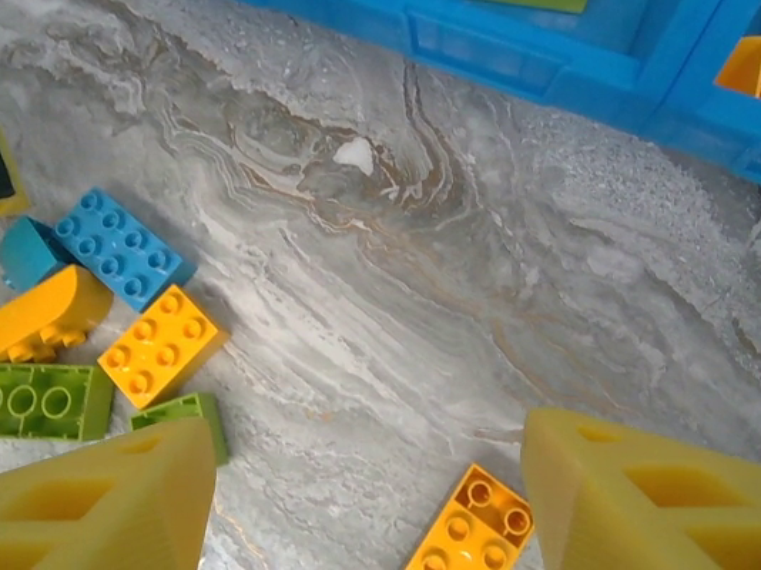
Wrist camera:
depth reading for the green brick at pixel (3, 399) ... 24.3 cm
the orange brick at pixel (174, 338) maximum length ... 4.7 cm
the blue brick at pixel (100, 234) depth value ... 26.5 cm
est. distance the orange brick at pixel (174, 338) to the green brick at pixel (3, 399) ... 8.0 cm
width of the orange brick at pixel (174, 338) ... 3.4 cm
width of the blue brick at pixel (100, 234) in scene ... 3.0 cm
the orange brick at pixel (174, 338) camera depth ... 24.5 cm
